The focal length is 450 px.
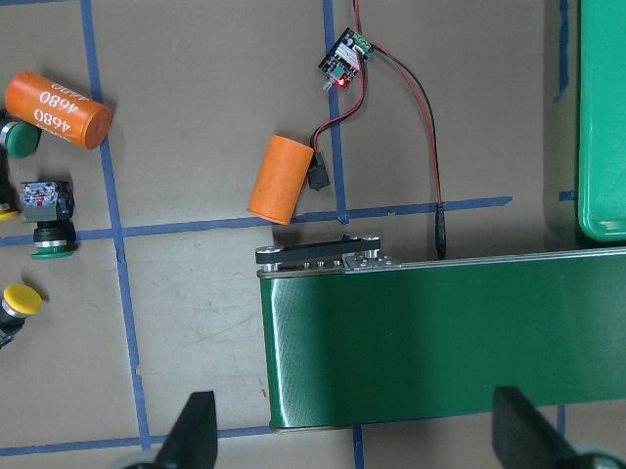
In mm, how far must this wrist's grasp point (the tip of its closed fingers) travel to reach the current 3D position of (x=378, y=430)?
402

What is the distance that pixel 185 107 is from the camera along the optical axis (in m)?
0.466

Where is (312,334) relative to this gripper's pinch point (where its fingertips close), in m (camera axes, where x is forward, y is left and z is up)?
(0.264, 0.015, -0.035)

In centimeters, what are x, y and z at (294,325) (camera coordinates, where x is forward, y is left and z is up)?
(42.3, 1.9, -8.4)

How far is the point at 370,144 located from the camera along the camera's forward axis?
478mm

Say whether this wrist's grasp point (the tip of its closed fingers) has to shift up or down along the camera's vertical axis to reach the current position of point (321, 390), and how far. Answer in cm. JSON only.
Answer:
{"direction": "down", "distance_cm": 8.9}

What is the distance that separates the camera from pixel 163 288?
49.0 centimetres

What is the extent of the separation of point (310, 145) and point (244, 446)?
13.64 inches

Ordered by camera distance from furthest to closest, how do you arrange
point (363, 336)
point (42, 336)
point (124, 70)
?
point (42, 336), point (124, 70), point (363, 336)

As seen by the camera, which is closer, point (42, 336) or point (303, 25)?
point (303, 25)

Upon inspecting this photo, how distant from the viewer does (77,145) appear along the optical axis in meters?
0.469

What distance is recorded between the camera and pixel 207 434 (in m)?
0.135

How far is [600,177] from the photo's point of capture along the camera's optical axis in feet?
1.601

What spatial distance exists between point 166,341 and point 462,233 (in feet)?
1.128

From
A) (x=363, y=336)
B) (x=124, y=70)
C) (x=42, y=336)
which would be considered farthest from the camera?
(x=42, y=336)

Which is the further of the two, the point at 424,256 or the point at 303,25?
the point at 424,256

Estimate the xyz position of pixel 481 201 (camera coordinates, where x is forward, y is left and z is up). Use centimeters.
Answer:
(49.0, -17.9, 3.7)

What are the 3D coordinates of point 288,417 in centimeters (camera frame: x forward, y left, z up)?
(43.3, 2.6, -17.3)

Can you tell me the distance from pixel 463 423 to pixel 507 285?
7.72 inches

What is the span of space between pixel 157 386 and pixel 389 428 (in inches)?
10.49

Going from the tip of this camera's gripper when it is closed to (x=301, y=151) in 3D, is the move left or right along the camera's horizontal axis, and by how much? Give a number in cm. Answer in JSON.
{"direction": "left", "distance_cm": 2.6}

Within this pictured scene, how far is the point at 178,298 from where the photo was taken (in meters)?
0.492

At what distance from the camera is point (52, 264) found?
1.588 ft

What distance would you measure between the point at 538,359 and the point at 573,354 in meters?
0.035

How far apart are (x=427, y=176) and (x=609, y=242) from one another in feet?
0.695

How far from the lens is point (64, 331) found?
49.3cm

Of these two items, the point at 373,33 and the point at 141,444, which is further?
the point at 141,444
